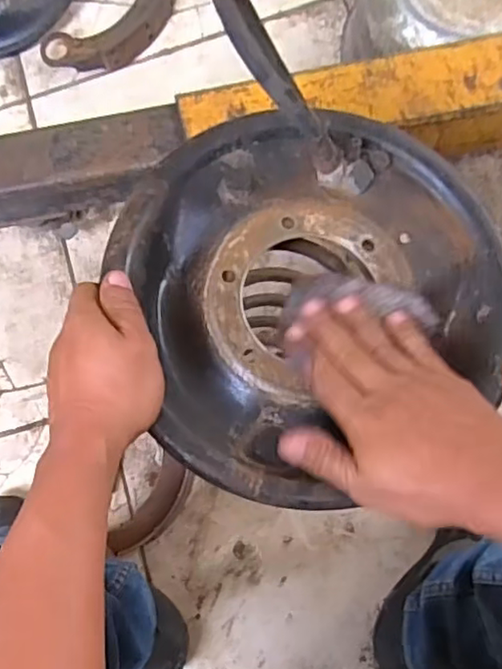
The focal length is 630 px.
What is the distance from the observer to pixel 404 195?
0.466 meters

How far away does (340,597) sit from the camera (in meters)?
0.666

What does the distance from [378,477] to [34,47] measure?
719 millimetres

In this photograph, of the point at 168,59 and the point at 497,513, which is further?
the point at 168,59

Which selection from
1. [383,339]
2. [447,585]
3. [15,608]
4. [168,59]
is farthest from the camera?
[168,59]

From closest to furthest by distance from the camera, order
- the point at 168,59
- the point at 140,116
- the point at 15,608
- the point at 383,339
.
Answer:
the point at 15,608
the point at 383,339
the point at 140,116
the point at 168,59

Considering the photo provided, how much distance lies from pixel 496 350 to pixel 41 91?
65.4cm

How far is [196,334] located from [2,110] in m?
0.555

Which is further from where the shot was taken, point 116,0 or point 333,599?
point 116,0

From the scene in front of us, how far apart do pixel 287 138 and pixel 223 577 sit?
458mm

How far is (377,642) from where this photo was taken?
62.6 cm

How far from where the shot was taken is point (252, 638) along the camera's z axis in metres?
0.652

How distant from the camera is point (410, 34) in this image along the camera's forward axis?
2.233ft

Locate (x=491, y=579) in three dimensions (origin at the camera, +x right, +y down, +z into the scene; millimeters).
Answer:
(192, 197, 496)

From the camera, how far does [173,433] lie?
1.248ft

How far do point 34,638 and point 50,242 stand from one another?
1.944 feet

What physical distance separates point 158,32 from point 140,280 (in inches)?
20.03

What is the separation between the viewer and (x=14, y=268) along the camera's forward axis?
76.4cm

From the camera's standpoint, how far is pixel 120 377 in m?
0.356

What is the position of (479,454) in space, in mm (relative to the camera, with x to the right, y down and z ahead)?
(116, 63, 328)

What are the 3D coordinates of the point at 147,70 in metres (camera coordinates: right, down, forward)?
(-0.128, -0.314, 0.812)

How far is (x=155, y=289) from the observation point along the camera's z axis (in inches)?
17.05

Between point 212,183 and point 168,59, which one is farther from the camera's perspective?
point 168,59
